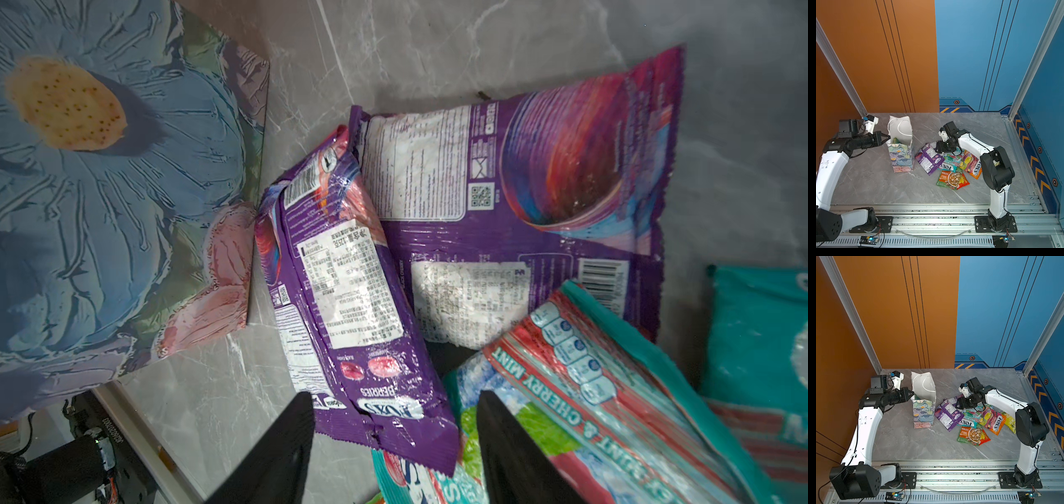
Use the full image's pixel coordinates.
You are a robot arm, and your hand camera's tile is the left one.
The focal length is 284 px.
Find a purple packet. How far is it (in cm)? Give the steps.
Location: (344, 285)
Opposite edges: (287, 170), (393, 452)
Span in the image = √((393 − 287)² + (452 − 170)²) = 301 px
Real span ≈ 17.0 cm
Distance = focal length × real span / span in the image = 284 × 17.0 / 301 = 16.0 cm
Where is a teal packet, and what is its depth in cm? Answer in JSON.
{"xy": [590, 392], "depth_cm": 11.7}
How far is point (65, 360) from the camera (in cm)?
14.2
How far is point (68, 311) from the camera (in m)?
0.135
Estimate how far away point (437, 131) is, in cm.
14.5
